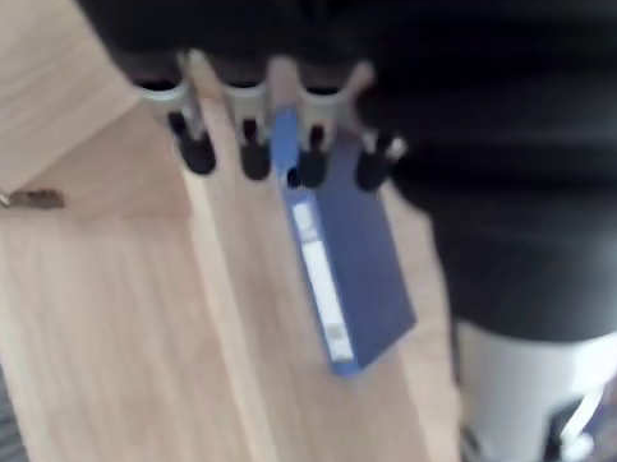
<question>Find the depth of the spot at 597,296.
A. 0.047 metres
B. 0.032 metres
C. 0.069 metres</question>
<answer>C</answer>
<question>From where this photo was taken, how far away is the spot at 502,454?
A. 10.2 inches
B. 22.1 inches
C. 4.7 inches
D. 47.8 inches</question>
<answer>C</answer>
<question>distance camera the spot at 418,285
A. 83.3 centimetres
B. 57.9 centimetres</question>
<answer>B</answer>
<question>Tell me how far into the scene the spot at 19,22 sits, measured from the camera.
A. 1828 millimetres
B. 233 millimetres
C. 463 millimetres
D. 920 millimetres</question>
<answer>B</answer>
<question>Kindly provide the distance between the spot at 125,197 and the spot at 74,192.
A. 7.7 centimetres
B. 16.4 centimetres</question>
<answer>A</answer>
